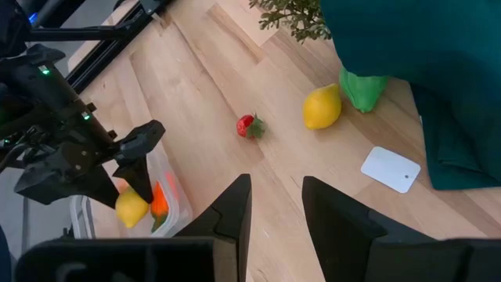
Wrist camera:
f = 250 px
will need to grip the lemon seen at column 322, row 102, how wide is it
Answer:
Approximately 4.4 centimeters
Depth estimate for the lemon seen at column 322, row 102, please.
Answer:
Approximately 28.8 centimeters
